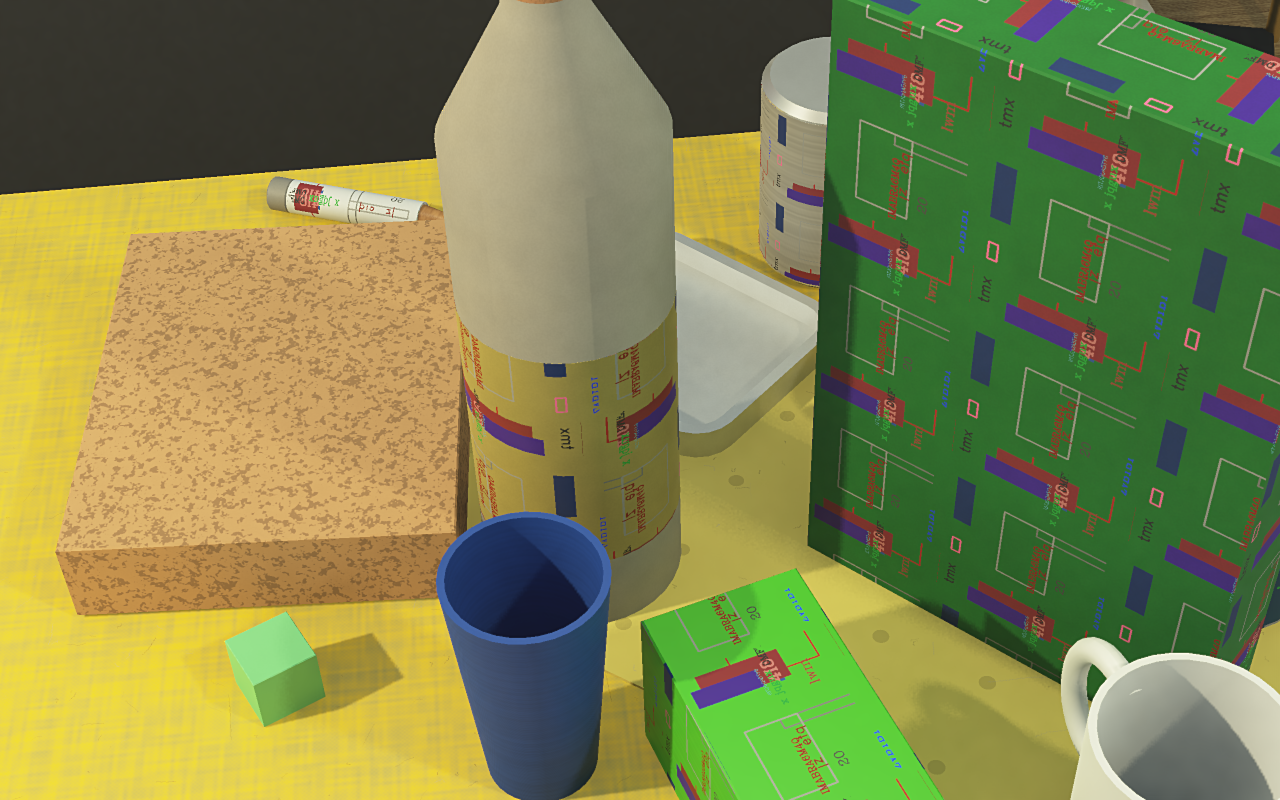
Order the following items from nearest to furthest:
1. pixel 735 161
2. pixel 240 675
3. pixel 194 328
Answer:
pixel 240 675, pixel 194 328, pixel 735 161

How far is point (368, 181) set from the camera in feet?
3.556

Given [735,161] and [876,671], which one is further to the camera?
[735,161]

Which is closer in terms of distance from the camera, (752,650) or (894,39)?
(894,39)

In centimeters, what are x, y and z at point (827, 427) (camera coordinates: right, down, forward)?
(7.9, 1.2, 81.8)

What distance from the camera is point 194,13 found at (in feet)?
4.236

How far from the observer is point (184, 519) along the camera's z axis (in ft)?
2.756

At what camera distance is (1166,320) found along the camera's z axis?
0.665 metres

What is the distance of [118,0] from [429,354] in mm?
502

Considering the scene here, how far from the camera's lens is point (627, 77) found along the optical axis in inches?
27.26

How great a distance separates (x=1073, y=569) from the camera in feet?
2.523

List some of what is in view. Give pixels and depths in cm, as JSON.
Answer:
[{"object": "block", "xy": [275, 668], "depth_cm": 80.0}, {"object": "marker", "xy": [344, 203], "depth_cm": 104.2}]

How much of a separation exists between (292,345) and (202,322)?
49 mm

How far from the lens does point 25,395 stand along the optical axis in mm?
965

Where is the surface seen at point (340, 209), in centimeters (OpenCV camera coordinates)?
(-16.0, -10.2, 104.3)

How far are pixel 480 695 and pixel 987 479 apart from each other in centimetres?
21.6

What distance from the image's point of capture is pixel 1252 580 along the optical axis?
2.419 ft

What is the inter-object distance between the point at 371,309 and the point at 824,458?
24.3 centimetres
